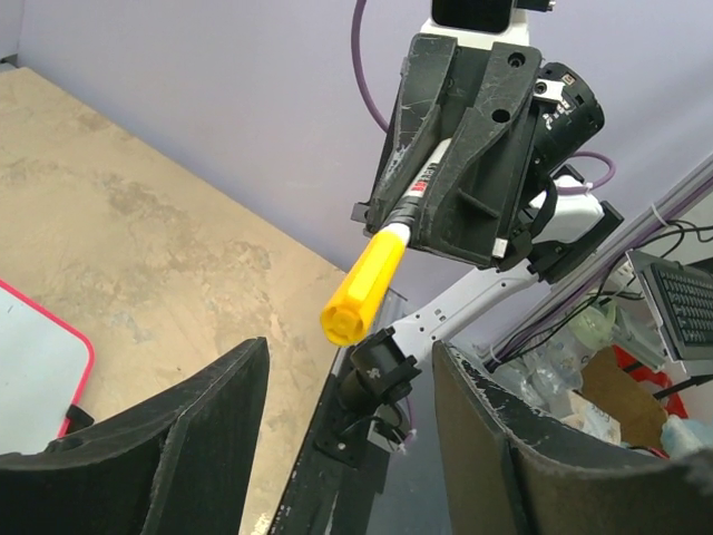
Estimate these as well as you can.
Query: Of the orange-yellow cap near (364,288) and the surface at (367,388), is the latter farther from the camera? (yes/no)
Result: yes
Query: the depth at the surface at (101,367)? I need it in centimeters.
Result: around 56.3 centimeters
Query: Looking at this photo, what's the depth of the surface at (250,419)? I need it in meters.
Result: around 0.126 meters
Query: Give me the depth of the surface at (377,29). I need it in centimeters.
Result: around 70.5 centimeters
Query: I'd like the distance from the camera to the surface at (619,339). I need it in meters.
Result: around 1.329 meters
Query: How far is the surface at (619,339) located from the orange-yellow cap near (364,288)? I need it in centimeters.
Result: around 143.9 centimeters
